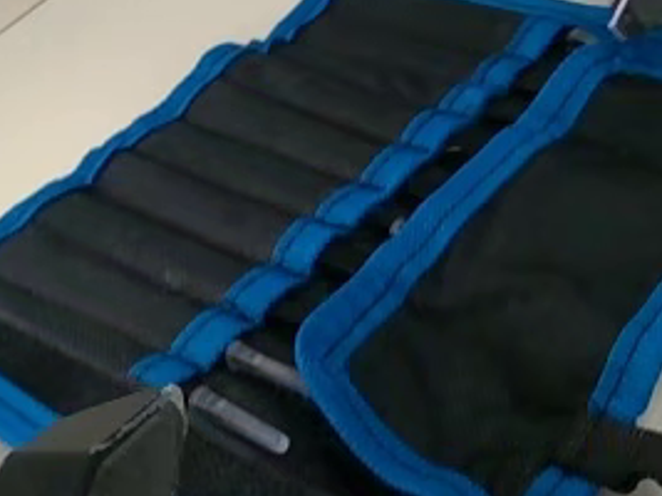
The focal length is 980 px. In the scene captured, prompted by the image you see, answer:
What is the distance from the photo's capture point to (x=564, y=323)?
0.701 feet

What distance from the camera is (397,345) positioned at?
213 mm

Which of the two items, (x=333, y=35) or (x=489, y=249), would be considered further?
(x=333, y=35)

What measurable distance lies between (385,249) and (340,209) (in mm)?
21

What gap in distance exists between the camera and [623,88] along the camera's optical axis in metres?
0.276

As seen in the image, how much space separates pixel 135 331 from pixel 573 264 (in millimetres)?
103

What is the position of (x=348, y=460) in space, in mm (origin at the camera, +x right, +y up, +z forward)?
(3, -43, 194)

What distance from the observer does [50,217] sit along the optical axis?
0.267m

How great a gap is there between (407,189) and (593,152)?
0.164 ft

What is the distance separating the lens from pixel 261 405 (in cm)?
20.8

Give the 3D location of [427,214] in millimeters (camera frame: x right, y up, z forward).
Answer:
(24, 8, 244)

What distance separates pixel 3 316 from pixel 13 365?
0.062 feet

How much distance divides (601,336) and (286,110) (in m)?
0.121

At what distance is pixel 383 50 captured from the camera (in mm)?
309

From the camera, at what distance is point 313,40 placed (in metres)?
0.319

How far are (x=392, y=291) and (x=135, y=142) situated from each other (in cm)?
10.4

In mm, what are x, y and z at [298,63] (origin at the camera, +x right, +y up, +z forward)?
(-10, 57, 310)

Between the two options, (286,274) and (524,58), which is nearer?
(286,274)

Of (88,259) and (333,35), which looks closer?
(88,259)

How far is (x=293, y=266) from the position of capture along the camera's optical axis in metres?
0.238

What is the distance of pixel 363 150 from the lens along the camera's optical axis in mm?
269
